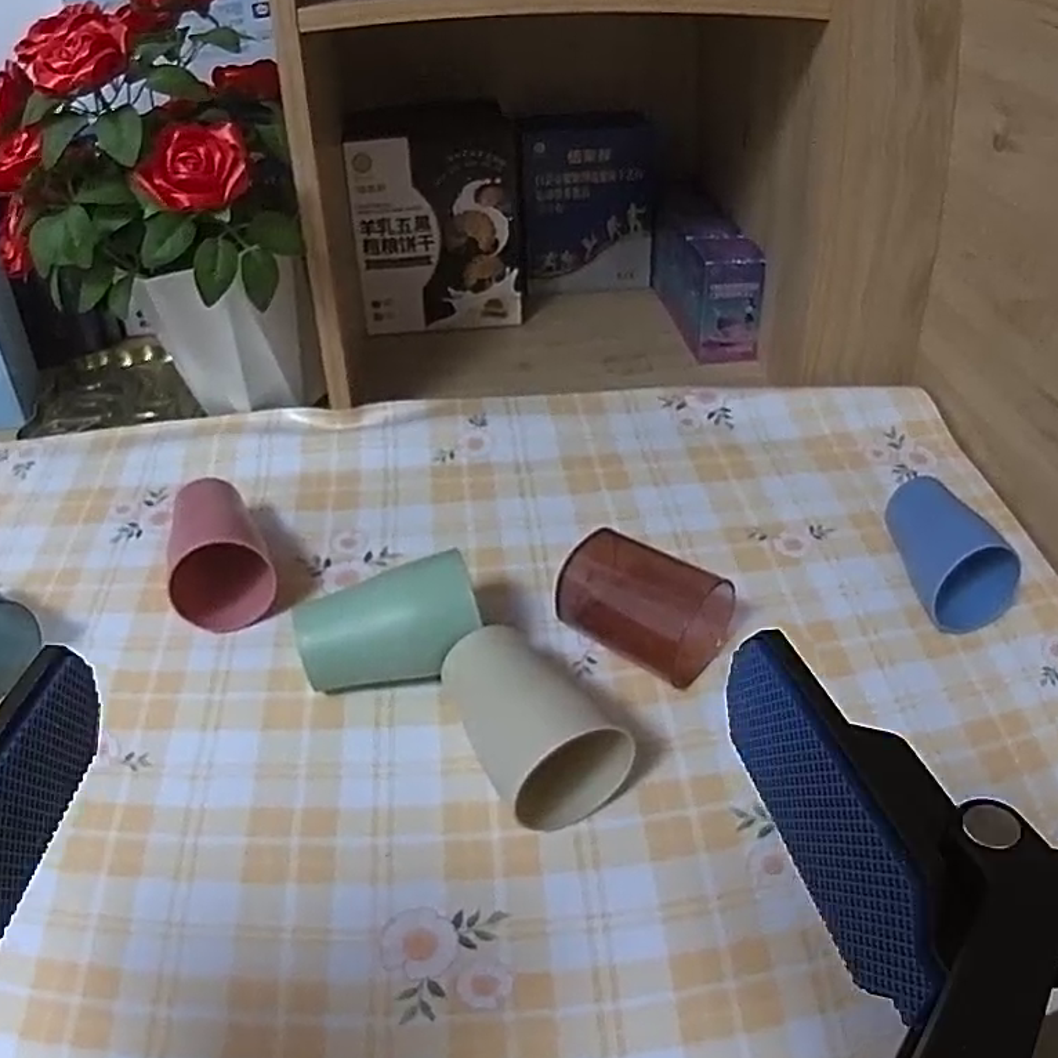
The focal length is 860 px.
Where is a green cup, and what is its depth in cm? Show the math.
Position in the image: (384, 631)
Edge pixels: (301, 661), (476, 603)
Apparent size = √((476 − 301)² + (661 − 603)²) = 184 px
Physical size ≈ 10.5 cm
Depth = focal length × physical size ÷ apparent size = 860 × 10.5 ÷ 184 = 49.1 cm
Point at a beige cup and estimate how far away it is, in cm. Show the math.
Position in the image: (522, 706)
Edge pixels: (485, 770), (574, 681)
Apparent size = √((574 − 485)² + (770 − 681)²) = 126 px
Physical size ≈ 6.3 cm
Depth = focal length × physical size ÷ apparent size = 860 × 6.3 ÷ 126 = 43.0 cm
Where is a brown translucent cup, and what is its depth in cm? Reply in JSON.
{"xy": [660, 612], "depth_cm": 45.9}
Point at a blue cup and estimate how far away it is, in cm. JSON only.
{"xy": [959, 569], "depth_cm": 48.4}
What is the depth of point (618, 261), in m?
0.963
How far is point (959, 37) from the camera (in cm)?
54.1
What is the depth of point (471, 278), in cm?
90.0
